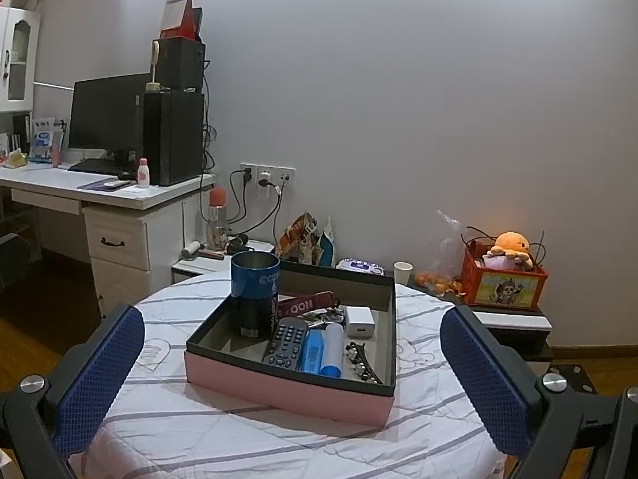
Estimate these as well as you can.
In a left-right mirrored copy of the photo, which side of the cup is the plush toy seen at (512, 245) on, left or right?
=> Left.
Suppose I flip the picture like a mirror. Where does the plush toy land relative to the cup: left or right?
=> Left.
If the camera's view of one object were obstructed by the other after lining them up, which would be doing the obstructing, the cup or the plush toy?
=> The cup.
